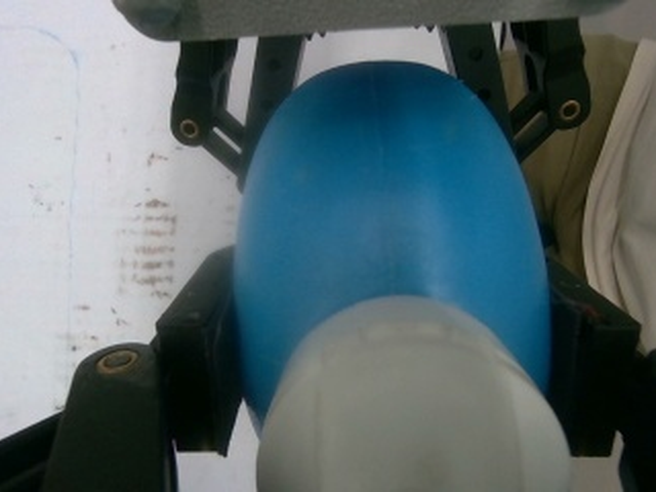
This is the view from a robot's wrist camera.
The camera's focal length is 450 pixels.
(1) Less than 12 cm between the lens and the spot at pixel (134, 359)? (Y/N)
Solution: Y
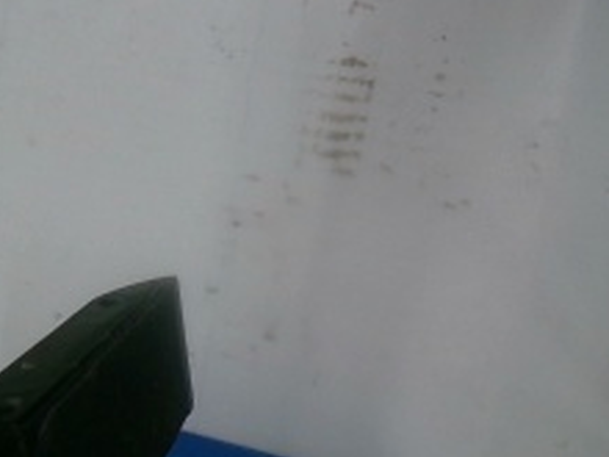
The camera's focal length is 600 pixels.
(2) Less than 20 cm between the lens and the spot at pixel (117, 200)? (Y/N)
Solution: N
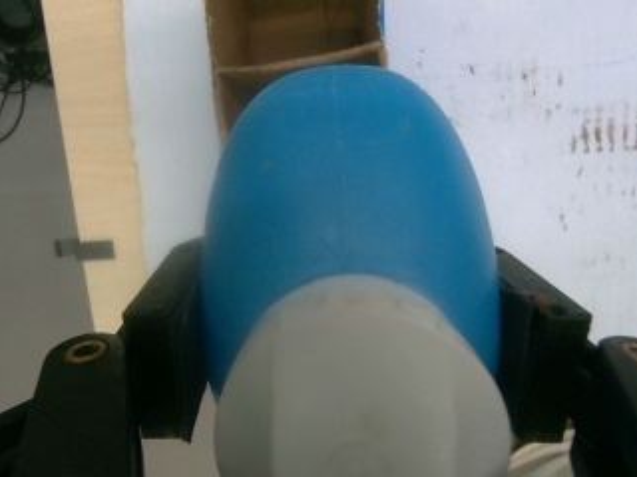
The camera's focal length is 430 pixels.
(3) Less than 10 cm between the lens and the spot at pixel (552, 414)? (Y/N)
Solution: Y
